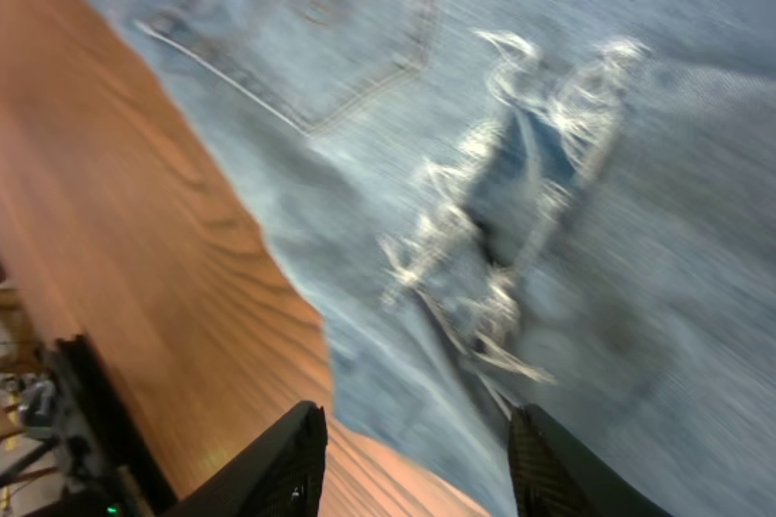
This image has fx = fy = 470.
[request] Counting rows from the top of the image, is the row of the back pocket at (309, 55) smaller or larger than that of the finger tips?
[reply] Smaller.
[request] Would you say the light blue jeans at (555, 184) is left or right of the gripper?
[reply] right
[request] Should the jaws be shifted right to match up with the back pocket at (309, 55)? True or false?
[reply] False.
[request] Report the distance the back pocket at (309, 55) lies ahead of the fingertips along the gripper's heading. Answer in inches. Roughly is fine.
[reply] 7
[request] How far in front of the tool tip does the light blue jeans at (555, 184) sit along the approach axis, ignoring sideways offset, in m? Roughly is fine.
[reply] 0.11
